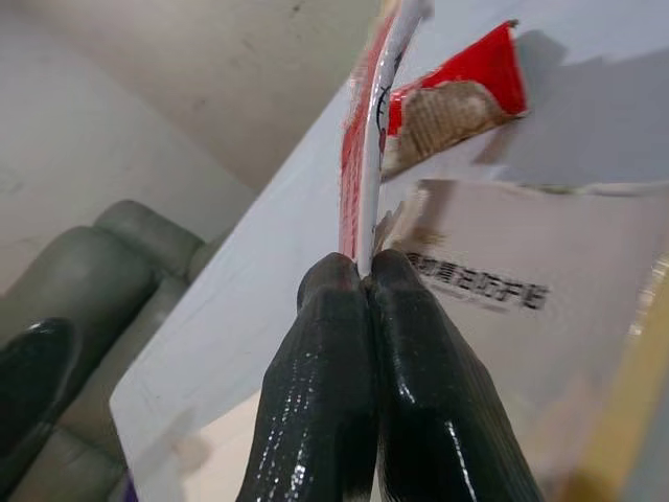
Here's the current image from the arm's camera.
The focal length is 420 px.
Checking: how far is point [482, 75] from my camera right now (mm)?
205
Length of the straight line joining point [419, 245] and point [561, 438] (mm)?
91
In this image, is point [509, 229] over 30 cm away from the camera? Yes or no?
No.
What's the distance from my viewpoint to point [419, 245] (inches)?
7
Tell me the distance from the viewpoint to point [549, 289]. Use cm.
11
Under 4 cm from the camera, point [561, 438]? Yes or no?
No.
